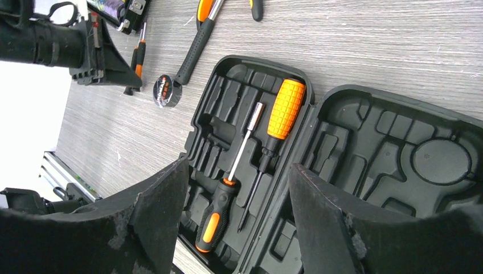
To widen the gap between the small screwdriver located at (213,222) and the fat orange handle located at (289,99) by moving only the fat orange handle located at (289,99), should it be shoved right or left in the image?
Right.
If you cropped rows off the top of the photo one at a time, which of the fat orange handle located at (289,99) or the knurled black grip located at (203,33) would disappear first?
The knurled black grip.
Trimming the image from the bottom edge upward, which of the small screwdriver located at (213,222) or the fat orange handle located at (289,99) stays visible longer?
The fat orange handle.
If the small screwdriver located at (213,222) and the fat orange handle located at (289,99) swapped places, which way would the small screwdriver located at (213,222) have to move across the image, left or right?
Right.
